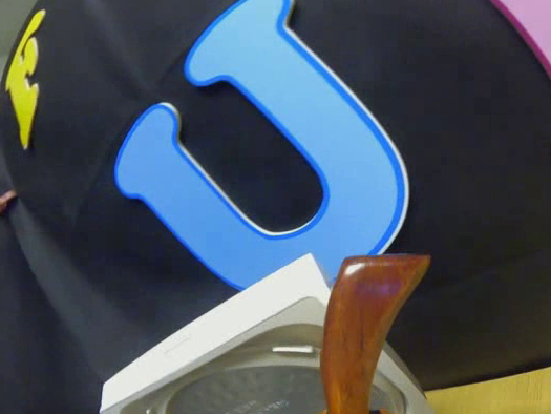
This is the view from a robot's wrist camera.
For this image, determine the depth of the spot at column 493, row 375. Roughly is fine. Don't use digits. Fourteen inches
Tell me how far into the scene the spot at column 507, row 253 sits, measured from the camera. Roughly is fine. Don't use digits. Ten inches
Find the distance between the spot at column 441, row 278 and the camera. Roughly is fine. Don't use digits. Twelve inches
